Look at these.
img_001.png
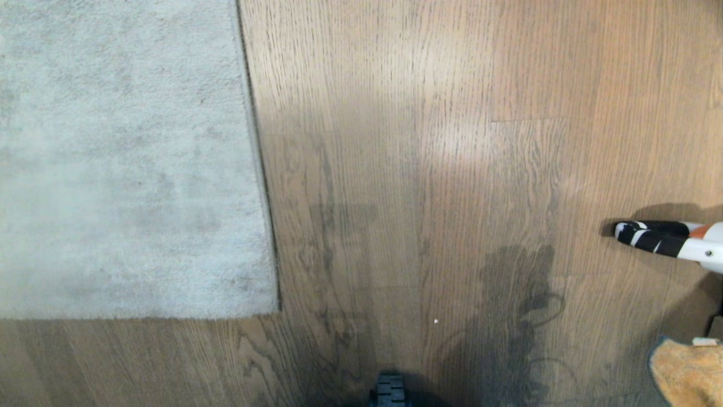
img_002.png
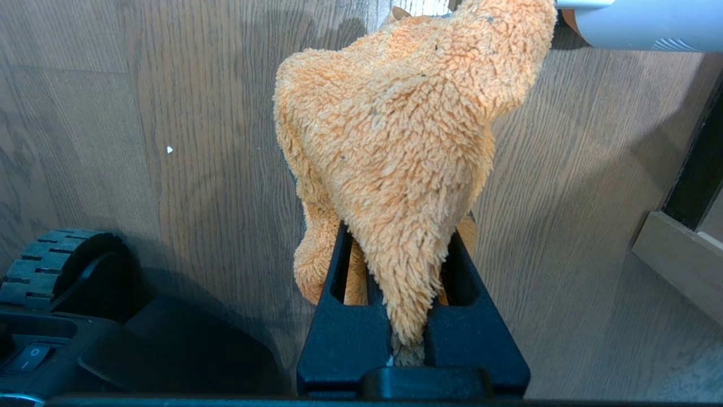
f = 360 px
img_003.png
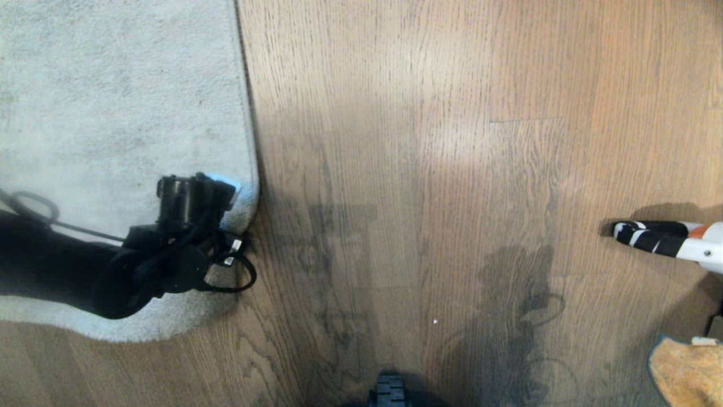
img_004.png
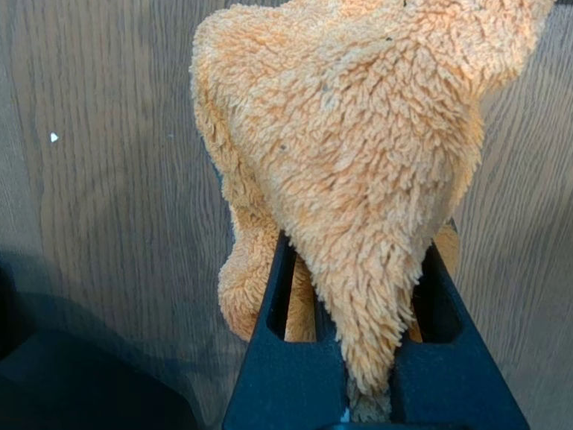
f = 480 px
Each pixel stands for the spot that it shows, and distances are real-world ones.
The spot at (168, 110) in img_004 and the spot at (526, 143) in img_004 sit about 31.6 cm from each other.
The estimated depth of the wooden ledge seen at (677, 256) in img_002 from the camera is 39.7 cm.
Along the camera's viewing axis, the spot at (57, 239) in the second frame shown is 39.0 cm out.
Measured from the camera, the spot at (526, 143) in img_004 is 41.4 cm away.
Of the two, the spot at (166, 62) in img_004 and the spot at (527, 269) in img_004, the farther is the spot at (527, 269) in img_004.
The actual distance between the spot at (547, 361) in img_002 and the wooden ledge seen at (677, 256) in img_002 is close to 26.3 cm.
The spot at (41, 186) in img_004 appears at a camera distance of 44.7 cm.
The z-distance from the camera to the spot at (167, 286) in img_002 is 50.2 cm.
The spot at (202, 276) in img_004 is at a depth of 48.1 cm.
